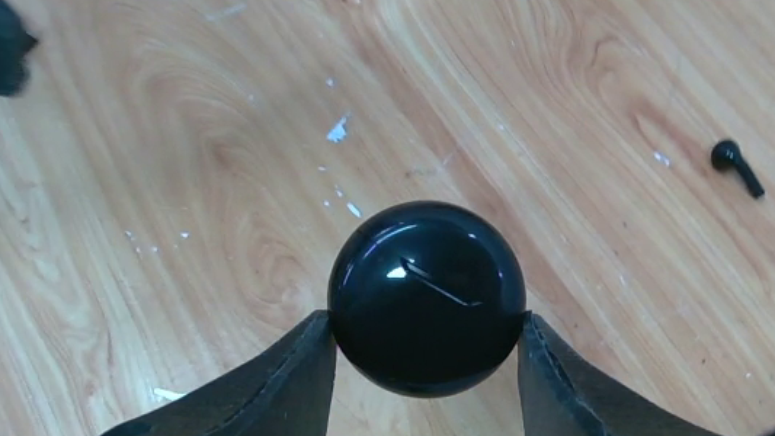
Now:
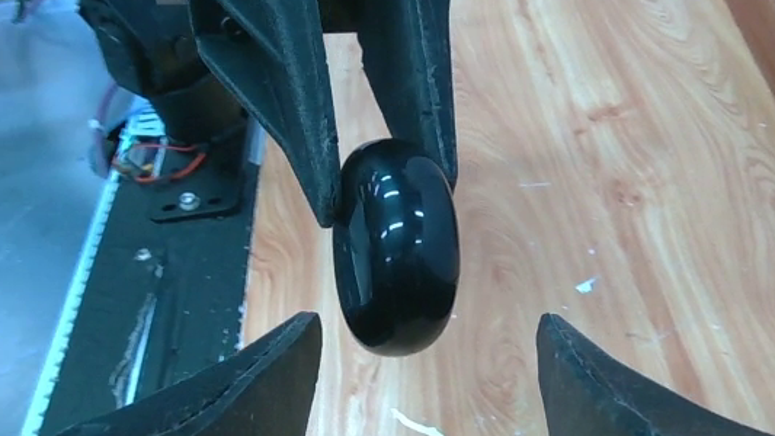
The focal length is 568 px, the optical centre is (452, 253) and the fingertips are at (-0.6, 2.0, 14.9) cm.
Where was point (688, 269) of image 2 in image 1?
[451, 65]
